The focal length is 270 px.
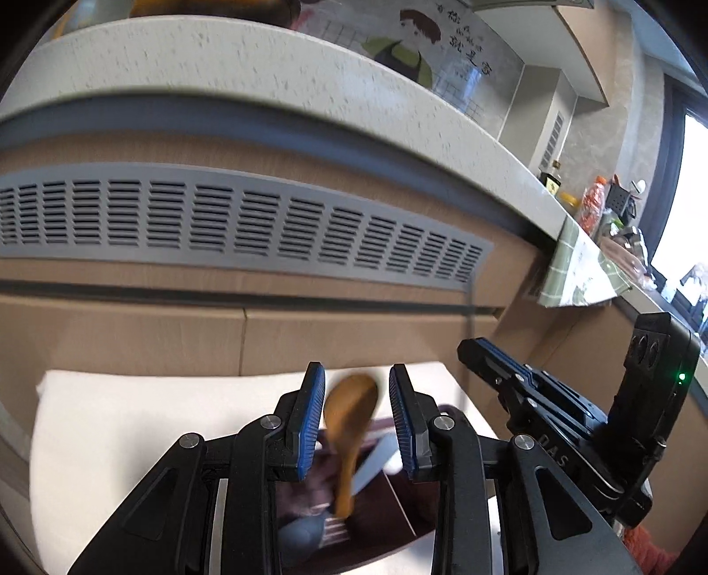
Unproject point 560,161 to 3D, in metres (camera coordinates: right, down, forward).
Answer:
(0.854, -0.573, 0.779)

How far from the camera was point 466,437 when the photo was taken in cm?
6.8

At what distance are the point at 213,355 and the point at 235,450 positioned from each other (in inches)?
8.97

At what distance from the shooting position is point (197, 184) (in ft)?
0.53

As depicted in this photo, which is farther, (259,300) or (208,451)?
(259,300)

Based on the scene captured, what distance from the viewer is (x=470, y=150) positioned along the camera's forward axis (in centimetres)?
20.5

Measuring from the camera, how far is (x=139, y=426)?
0.596ft

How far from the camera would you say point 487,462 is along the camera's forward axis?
0.06 metres

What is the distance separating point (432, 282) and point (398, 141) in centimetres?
18.6

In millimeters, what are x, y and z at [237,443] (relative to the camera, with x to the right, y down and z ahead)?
(-34, 42, 65)

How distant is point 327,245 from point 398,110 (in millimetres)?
131

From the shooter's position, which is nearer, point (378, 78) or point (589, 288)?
point (378, 78)

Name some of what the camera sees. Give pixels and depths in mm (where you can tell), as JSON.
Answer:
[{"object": "white utensil", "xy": [376, 460], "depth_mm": 161}, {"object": "grey slotted vent", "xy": [248, 225], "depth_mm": 197}, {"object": "wooden spoon", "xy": [349, 424]}, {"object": "speckled pale countertop", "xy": [248, 57]}]

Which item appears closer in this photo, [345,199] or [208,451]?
[208,451]

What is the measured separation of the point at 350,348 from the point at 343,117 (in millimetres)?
261

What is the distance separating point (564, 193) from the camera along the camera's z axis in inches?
29.28

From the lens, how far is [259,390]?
28.3cm

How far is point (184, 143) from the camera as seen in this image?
13.9 centimetres
